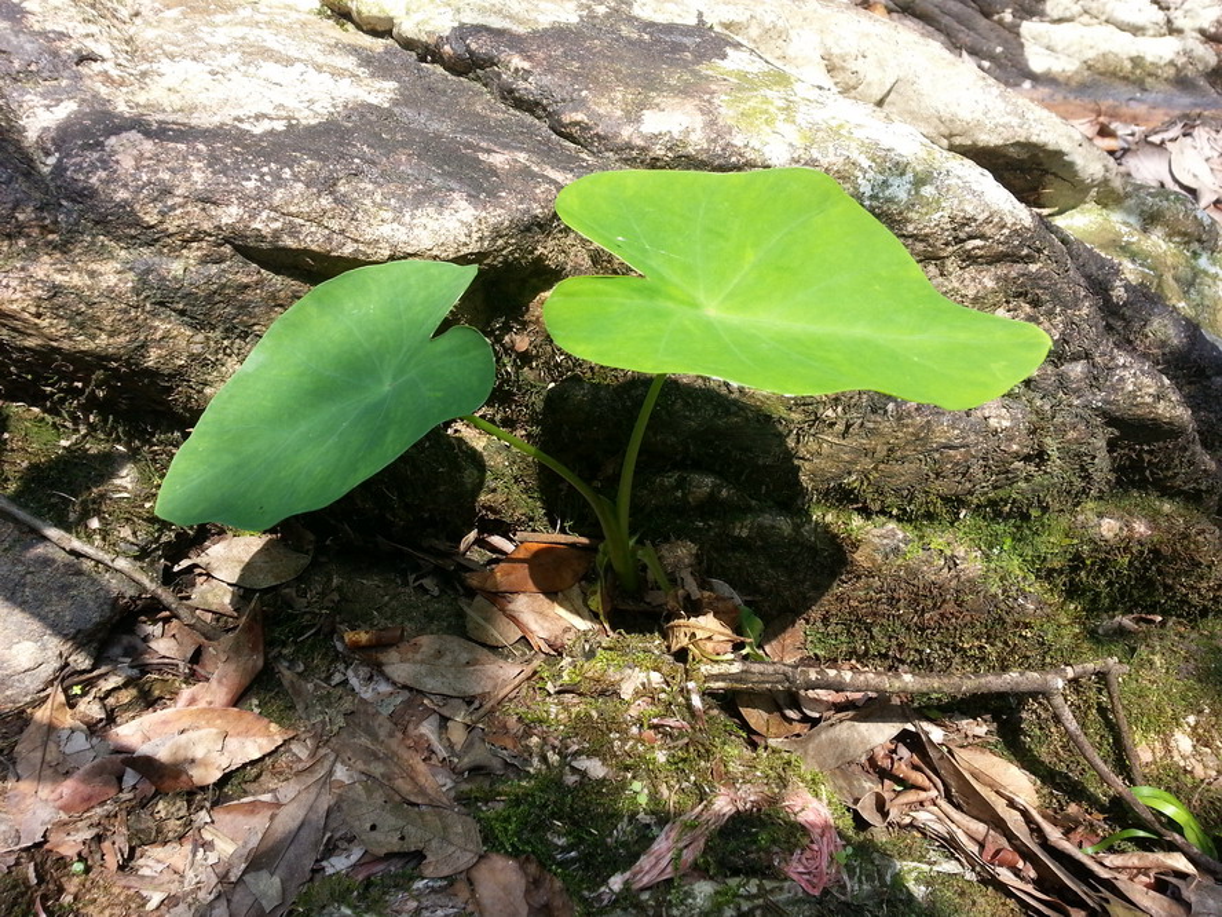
In the actual world, the decaying leaf near [200, 740] is how far from the dry brown leaf near [196, 722]? I need it in cm.
1.0 cm.
how far away is the large green leaf near [771, 292] from the camera in this shot
I need it in cm.
43.4 cm.
Report the depth value at the dry brown leaf near [196, 722]. I need it in cm.
46.2 cm.
What distance separates the large green leaf near [771, 292] from the thin stick near [895, 680]? I need it in cm.
20.0 cm.
